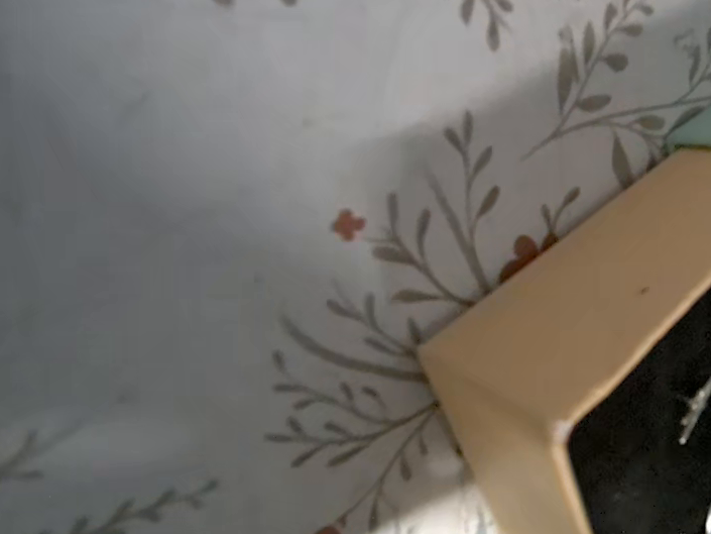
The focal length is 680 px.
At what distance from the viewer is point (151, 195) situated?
0.09 metres

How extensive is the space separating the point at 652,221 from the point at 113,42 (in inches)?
2.83

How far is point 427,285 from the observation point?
102 mm

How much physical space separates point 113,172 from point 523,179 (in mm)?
54

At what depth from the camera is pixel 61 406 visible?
8.6cm

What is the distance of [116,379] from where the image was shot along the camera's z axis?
0.09 m

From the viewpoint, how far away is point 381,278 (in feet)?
0.32

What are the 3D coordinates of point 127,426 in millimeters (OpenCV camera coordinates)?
(-24, 17, 89)

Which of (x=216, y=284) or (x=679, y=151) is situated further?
(x=679, y=151)

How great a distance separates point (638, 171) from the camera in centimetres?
11.6

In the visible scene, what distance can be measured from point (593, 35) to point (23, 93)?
0.246 feet

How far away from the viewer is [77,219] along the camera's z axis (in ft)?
0.27

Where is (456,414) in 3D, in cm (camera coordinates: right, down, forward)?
(1.5, 2.0, 10.1)

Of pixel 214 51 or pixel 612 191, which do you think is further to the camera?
pixel 612 191

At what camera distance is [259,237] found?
9.1 centimetres

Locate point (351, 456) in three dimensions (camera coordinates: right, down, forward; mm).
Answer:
(0, 25, 102)

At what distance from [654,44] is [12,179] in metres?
0.09

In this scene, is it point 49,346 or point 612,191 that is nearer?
point 49,346

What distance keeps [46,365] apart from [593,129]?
0.08m

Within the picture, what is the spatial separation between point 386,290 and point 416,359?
0.01 metres

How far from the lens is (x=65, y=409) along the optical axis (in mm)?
86
